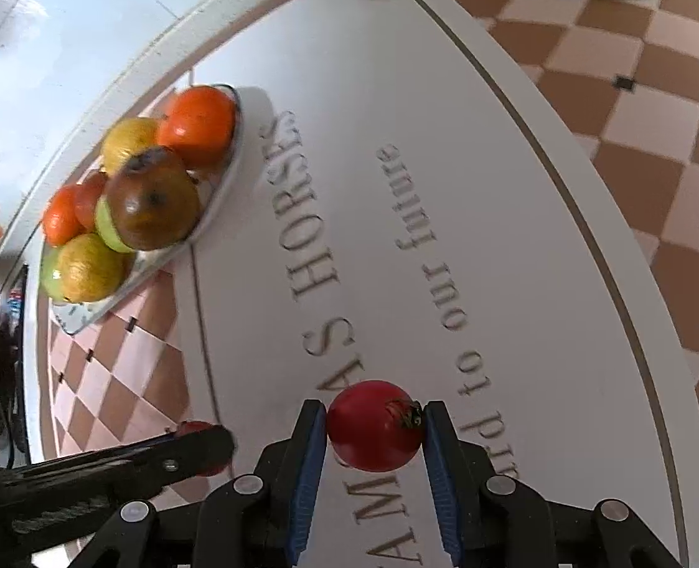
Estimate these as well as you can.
| point (x=598, y=65) distance to camera (mm) | 170 |
| point (x=558, y=526) observed depth (mm) | 57 |
| distance between point (x=107, y=166) and point (x=177, y=347) (mm) | 159 |
| distance from camera to point (x=218, y=52) (mm) | 345 |
